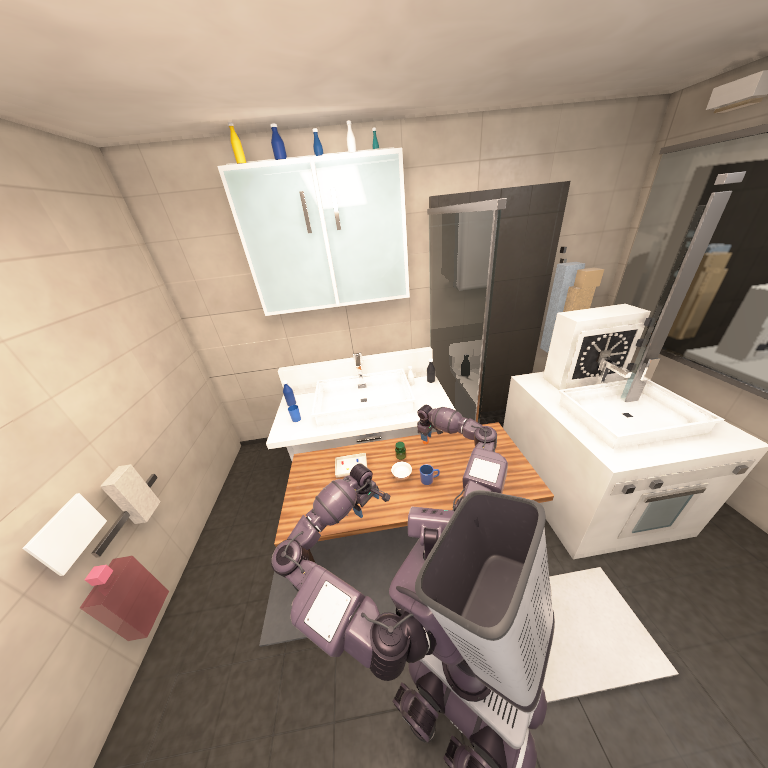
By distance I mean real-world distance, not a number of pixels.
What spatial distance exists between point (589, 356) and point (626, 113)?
1897 millimetres

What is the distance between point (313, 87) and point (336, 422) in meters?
1.822

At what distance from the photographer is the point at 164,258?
2233mm

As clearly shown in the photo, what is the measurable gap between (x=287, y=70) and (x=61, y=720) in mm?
3013

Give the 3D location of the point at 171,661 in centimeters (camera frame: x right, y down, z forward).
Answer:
(-124.4, 162.4, 163.8)

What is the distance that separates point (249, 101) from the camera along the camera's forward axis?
145.4 centimetres

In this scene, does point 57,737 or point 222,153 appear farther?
point 222,153

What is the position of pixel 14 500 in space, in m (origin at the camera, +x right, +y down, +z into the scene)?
(-1.568, 0.494, 1.187)

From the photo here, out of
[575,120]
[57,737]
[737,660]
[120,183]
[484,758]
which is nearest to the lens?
[484,758]

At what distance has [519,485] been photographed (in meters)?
1.480

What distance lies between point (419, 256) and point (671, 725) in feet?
10.123

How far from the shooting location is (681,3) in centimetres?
105.4

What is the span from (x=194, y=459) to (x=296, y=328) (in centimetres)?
142.9

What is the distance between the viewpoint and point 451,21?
1.009 metres

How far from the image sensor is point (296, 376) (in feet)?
7.677

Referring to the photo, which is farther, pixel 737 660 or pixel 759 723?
pixel 737 660

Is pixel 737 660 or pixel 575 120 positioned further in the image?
pixel 575 120

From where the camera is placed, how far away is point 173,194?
2.040 metres

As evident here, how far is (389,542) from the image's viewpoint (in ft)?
6.843

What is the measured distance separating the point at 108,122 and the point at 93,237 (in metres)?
0.634

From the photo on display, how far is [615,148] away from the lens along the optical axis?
7.294ft

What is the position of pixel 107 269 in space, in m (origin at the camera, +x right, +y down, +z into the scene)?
(-1.780, -0.737, 1.801)

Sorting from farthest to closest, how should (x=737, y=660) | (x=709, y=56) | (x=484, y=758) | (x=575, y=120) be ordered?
(x=575, y=120), (x=709, y=56), (x=737, y=660), (x=484, y=758)
